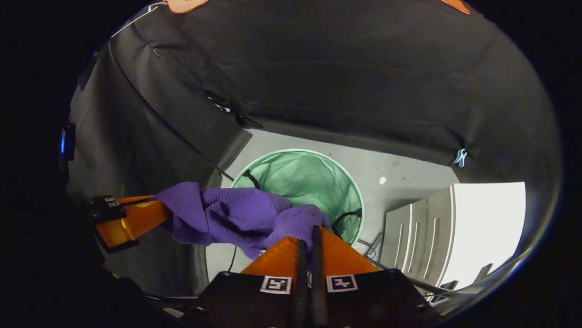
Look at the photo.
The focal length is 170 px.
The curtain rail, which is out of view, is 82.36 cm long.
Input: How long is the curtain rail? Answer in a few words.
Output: 82.36 cm
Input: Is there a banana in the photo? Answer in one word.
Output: No
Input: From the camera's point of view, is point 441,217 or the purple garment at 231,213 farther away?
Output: point 441,217
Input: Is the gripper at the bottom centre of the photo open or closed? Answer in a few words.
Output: Closed, or nearly closed
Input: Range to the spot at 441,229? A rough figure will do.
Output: 27 centimetres
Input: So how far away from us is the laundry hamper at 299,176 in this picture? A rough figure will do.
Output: 61 centimetres
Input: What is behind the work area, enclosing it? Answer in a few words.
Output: Black fabric or sheeting
